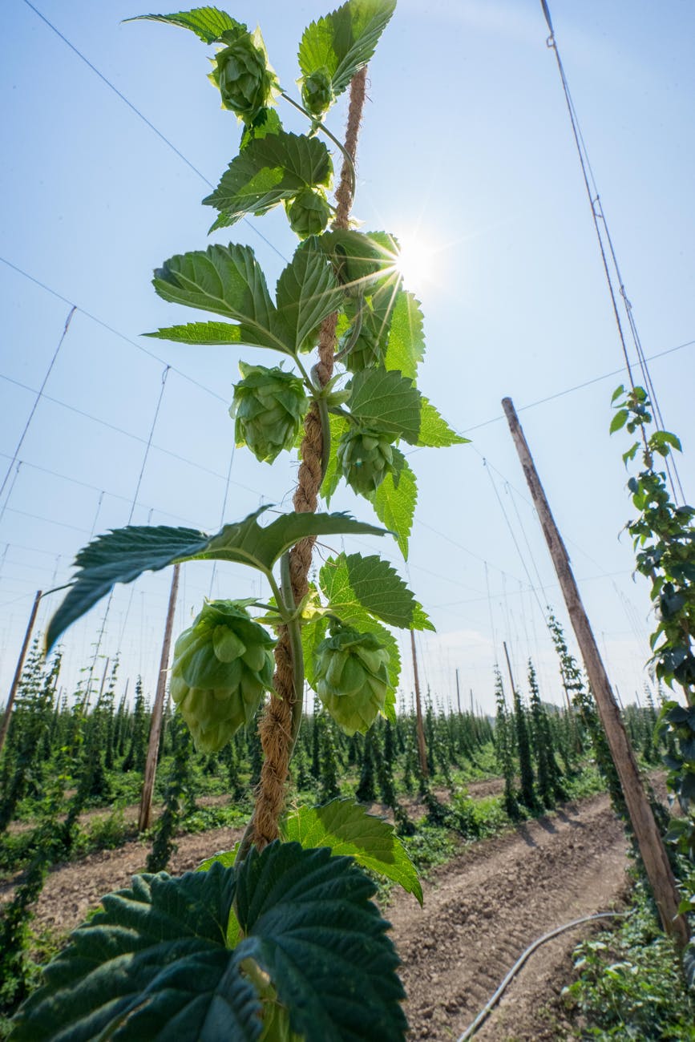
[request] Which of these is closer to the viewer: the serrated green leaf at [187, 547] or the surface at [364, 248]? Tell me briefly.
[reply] The nearer one is the serrated green leaf at [187, 547].
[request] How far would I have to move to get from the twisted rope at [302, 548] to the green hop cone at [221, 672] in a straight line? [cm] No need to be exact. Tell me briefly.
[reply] The distance is about 7 cm.
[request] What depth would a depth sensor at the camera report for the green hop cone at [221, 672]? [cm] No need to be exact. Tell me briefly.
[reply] I'd estimate 24 cm.
